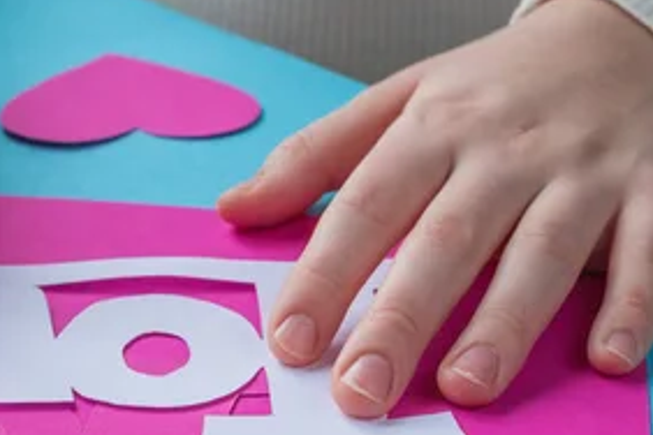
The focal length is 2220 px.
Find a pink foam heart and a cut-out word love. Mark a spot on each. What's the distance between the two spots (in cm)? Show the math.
Pink foam heart: at (126, 105), depth ≈ 70.1 cm
Cut-out word love: at (70, 355), depth ≈ 57.7 cm
Difference across the image ≈ 8.2 cm
Depth difference = 70.1 − 57.7 = 12.4 cm
Total distance = √(difference across the image² + depth difference²) = √(8.2² + 12.4²) = 14.9 cm
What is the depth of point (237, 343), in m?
0.58
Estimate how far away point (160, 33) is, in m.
0.75
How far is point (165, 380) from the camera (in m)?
0.57
